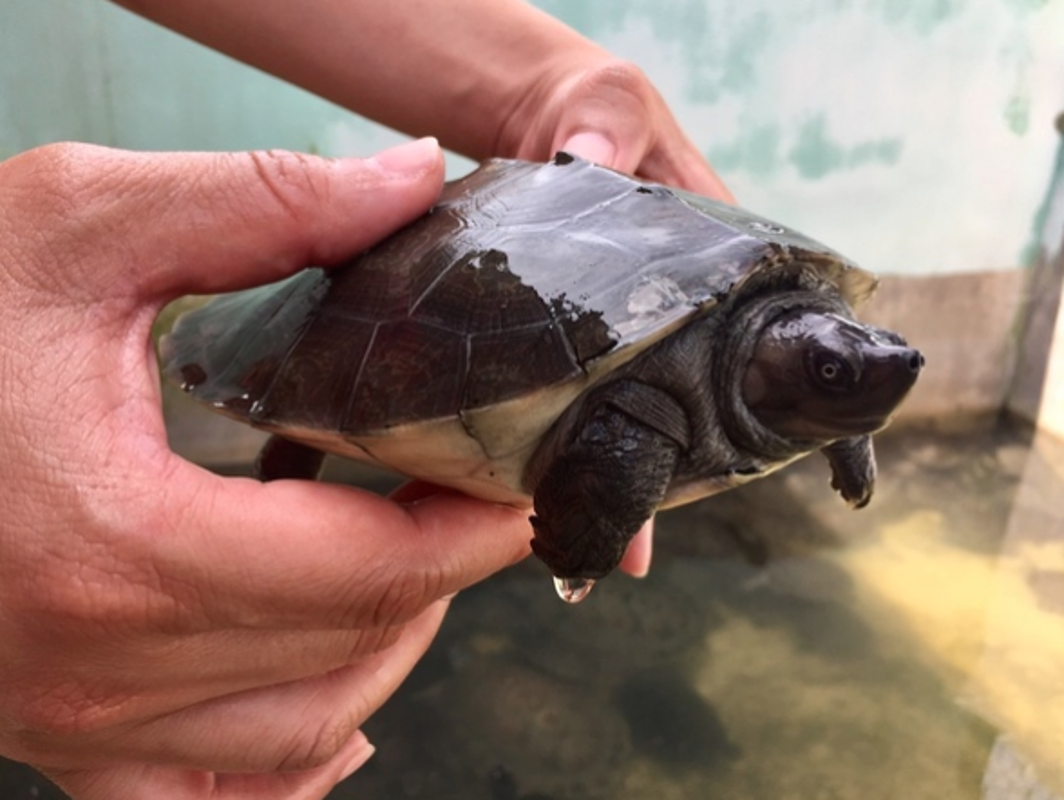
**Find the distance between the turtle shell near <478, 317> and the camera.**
Around 29.7 centimetres

